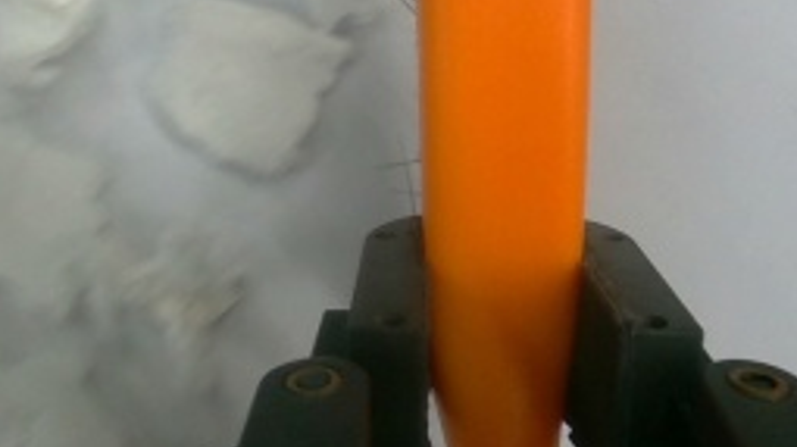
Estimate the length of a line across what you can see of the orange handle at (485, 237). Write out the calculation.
Real size ~ 2.1 cm
Edge pixels: (423, 237), (582, 237)
Size in the image = 582 - 423 = 159 px
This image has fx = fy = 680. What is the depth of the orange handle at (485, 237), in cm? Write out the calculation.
Distance = focal length * real size / size in the image = 680 * 2.1 / 159 = 9.0 cm
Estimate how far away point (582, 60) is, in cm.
8.5
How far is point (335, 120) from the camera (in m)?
0.19
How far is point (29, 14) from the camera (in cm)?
17.8
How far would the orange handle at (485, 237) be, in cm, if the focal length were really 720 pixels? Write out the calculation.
Distance = focal length * real size / size in the image = 720 * 2.1 / 159 = 9.5 cm
